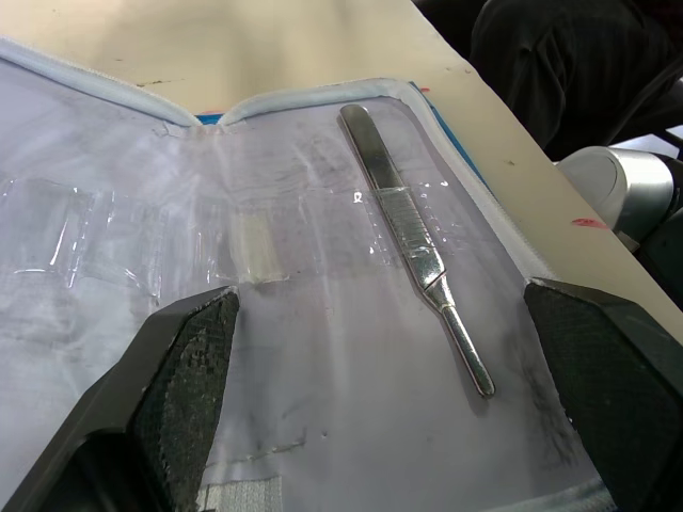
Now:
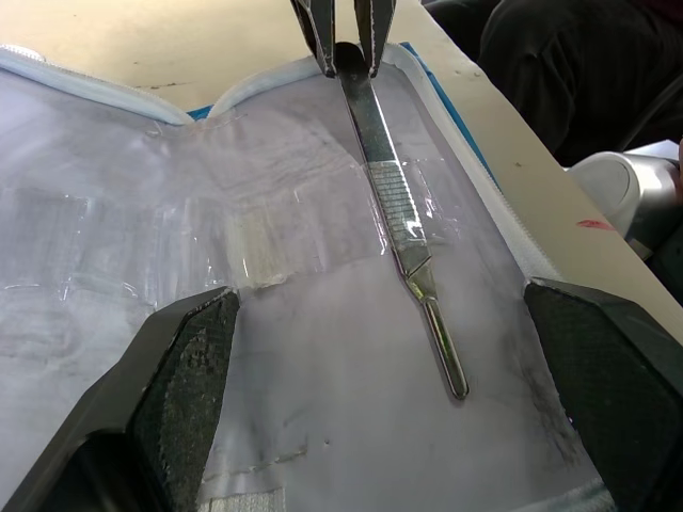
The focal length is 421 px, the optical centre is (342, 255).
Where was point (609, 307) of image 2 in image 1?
on the gripper
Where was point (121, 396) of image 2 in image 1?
on the gripper
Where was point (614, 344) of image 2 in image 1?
on the gripper
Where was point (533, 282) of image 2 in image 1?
on the gripper
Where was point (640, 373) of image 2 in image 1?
on the gripper
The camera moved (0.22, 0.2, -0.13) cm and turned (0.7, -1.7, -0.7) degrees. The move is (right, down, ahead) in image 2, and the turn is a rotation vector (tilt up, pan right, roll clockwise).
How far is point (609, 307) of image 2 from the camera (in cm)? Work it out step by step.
Same point in image 1: it moves with the camera, so can't triangulate
Estimated depth ≈ 7.2 cm
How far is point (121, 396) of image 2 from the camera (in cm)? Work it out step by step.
Same point in image 1: it moves with the camera, so can't triangulate
Estimated depth ≈ 5.8 cm
